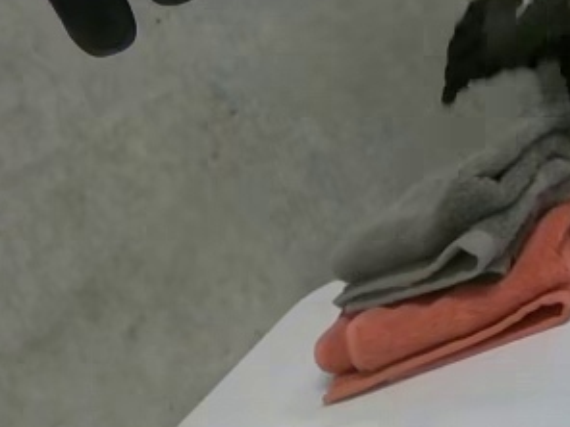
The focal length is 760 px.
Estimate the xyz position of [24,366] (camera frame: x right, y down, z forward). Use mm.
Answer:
(-237, 141, 733)

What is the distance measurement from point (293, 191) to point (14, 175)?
0.370 meters

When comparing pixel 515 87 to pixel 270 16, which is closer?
pixel 270 16

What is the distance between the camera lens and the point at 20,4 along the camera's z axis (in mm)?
841

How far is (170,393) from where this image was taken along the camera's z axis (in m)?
0.822

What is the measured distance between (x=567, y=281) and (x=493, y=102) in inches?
40.38

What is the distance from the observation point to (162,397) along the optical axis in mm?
815

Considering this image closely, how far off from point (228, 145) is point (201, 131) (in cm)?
4.0

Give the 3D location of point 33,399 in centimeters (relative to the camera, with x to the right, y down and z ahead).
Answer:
(-22.8, 17.1, 73.0)

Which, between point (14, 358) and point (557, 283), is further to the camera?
point (14, 358)

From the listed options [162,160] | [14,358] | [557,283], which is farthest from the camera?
[162,160]

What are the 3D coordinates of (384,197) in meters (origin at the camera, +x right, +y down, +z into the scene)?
(0.153, -0.025, 1.157)

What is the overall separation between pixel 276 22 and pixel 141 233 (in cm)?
41.3

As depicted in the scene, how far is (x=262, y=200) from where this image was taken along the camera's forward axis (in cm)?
98.7

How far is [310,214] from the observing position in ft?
3.410

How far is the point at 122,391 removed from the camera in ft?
2.587

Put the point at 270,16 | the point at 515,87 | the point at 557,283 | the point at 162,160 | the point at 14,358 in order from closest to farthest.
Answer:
the point at 557,283
the point at 14,358
the point at 162,160
the point at 270,16
the point at 515,87

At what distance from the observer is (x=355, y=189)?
1.116 metres

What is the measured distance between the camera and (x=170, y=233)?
2.896ft

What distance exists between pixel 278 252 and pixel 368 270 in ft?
1.198

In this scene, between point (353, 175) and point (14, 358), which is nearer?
point (14, 358)

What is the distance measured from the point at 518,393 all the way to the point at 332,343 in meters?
0.188

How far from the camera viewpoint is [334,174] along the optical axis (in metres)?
1.093
